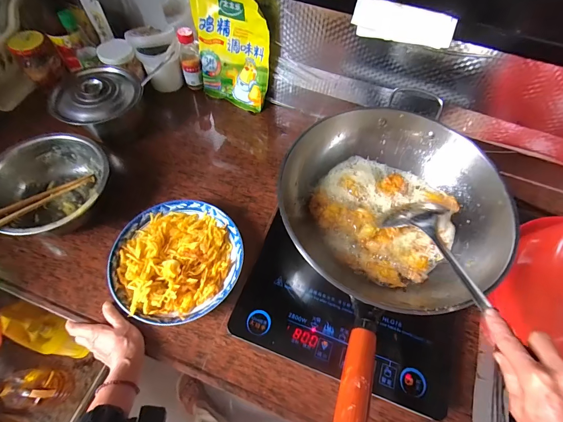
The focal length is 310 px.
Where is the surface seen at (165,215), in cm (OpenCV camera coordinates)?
(-20.7, 0.9, 55.4)

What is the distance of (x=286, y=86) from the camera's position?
70.5cm

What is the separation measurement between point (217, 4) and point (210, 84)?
17.1 centimetres

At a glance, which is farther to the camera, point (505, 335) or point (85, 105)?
point (85, 105)

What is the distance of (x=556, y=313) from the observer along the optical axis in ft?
1.546

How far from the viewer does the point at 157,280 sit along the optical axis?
49.1cm

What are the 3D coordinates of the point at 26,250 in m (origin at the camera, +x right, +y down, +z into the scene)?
(-0.455, 0.071, 0.553)

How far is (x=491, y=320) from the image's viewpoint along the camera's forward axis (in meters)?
0.326

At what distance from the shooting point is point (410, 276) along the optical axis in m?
0.484

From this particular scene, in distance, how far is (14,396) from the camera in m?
0.883

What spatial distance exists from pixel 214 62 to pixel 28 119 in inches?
18.50

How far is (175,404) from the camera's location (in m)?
1.150

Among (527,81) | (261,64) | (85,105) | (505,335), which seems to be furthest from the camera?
(527,81)

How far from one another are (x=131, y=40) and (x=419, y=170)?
2.112ft

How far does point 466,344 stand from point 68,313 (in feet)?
2.128

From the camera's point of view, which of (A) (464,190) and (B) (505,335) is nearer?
(B) (505,335)

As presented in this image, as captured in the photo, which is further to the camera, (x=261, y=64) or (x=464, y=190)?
(x=261, y=64)

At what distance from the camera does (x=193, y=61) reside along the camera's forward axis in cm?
69.4

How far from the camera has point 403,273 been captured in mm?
487

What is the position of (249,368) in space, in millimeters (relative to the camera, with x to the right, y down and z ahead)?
(-48, 238, 468)

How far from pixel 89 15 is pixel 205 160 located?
0.383 m

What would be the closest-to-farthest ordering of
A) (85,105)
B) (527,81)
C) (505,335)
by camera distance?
(505,335) → (85,105) → (527,81)

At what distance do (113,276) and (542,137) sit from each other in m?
1.048
